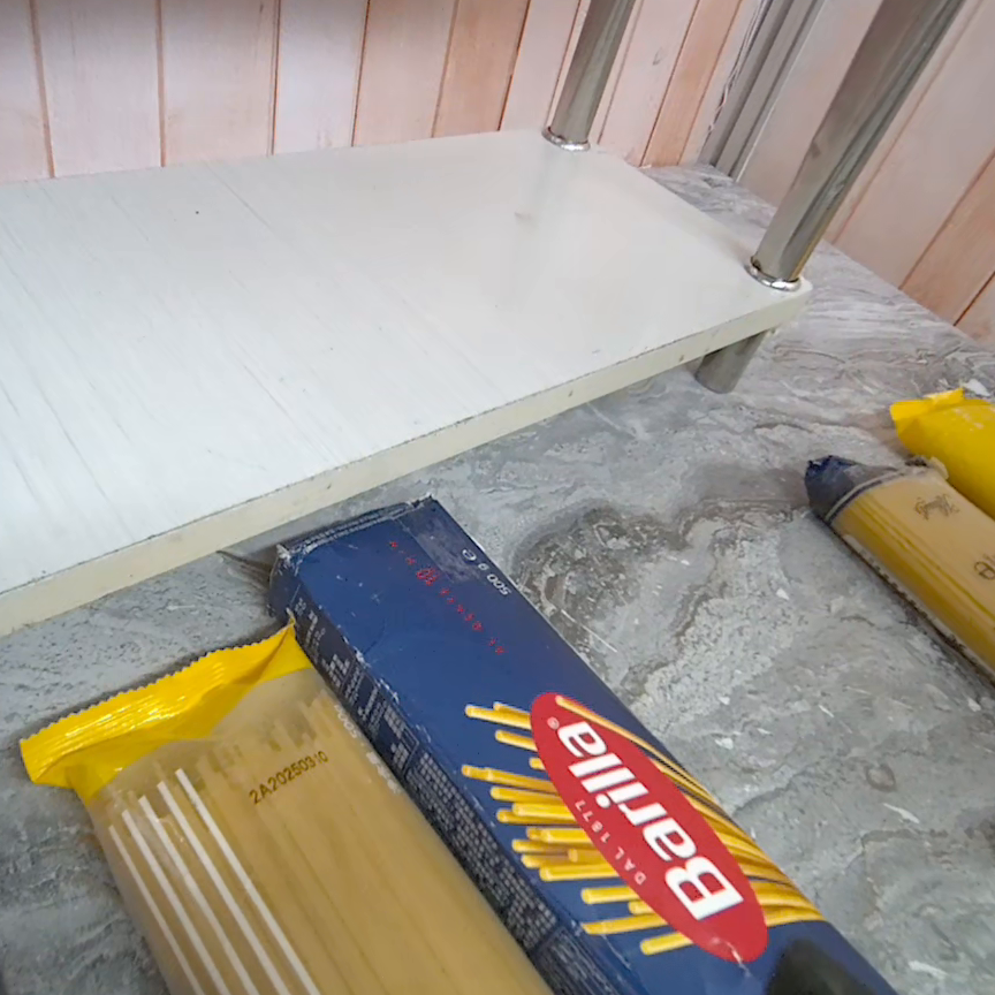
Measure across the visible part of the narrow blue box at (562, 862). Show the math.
Actual size ≈ 6.7 cm
Edges: (503, 918), (672, 760)
Size in pixels = √((672 − 503)² + (918 − 760)²) = 231 px
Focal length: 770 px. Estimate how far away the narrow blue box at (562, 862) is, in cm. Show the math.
Distance = focal length × actual size ÷ size in pixels = 770 × 6.7 ÷ 231 = 22.3 cm
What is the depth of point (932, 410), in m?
0.452
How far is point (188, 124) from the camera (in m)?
0.494
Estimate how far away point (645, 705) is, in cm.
29.7
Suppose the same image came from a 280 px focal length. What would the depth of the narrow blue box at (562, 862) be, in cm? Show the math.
Distance = focal length × actual size ÷ size in pixels = 280 × 6.7 ÷ 231 = 8.1 cm
